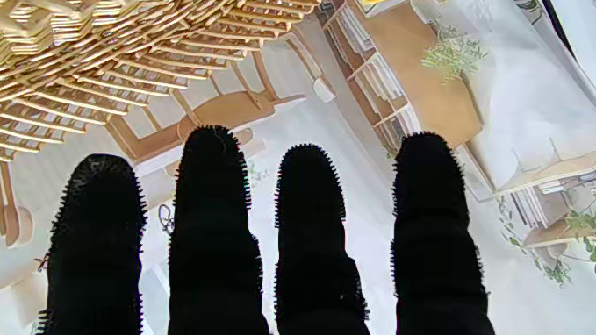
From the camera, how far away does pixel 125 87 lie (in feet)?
1.158

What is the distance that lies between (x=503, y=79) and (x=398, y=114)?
0.285 metres

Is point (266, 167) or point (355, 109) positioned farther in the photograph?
point (355, 109)

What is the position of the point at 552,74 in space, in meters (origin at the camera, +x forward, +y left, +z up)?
(1.110, -0.617, 0.226)

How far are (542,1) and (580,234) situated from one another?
588 millimetres

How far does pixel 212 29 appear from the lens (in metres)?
0.345

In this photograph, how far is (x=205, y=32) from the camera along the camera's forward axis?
1.131 ft

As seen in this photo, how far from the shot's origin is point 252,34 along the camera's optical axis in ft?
1.112

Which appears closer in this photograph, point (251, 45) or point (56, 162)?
point (251, 45)

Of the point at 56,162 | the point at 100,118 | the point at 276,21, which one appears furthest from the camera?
the point at 56,162

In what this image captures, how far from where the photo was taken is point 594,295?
1.105m

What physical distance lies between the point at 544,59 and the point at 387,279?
70.4 cm

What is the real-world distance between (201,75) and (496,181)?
0.881m

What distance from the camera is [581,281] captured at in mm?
1097

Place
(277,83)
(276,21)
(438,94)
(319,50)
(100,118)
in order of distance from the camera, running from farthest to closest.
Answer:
(438,94) > (319,50) > (277,83) > (100,118) > (276,21)

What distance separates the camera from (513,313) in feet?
3.230

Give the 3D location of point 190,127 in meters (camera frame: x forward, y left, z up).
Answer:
(0.714, 0.157, 0.060)

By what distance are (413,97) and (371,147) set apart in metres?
0.172

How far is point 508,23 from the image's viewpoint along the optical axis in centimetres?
109.0

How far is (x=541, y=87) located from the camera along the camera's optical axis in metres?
1.091

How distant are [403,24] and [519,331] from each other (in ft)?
2.265

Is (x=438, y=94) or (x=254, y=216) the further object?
(x=438, y=94)

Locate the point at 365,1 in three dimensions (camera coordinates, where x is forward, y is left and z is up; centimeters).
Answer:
(35.8, -5.2, 12.9)
